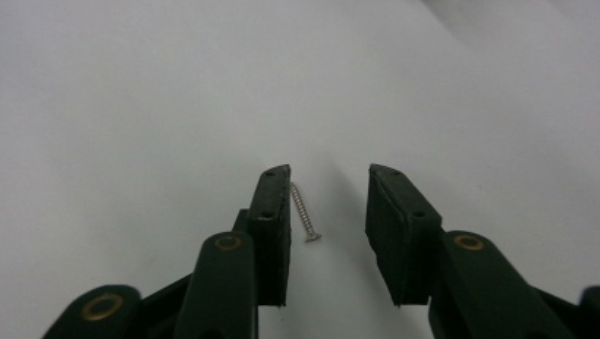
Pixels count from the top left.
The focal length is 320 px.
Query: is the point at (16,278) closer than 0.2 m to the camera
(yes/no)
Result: Yes
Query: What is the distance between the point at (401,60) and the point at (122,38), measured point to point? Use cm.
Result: Around 12.6 cm, point to point.
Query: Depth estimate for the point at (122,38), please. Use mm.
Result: The point at (122,38) sits about 145 mm away.
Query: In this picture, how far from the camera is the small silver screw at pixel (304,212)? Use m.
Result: 0.128 m.
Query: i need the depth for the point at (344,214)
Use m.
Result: 0.128 m from the camera.
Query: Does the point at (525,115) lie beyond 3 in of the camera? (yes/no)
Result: Yes
